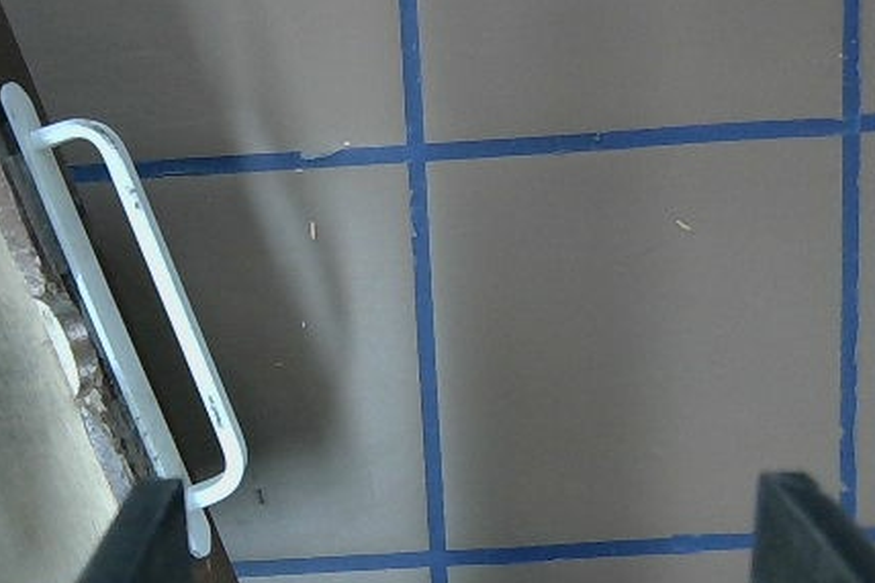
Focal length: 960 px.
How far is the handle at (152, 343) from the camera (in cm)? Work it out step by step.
Real size: about 16.1 cm
Endpoints: (62, 120), (217, 501)
Size in the image = sqrt((217 - 62)^2 + (501 - 120)^2) = 411 px
Depth = focal length * real size / size in the image = 960 * 16.1 / 411 = 37.6 cm
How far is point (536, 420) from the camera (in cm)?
53.9
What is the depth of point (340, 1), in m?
0.506
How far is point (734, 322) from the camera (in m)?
0.530
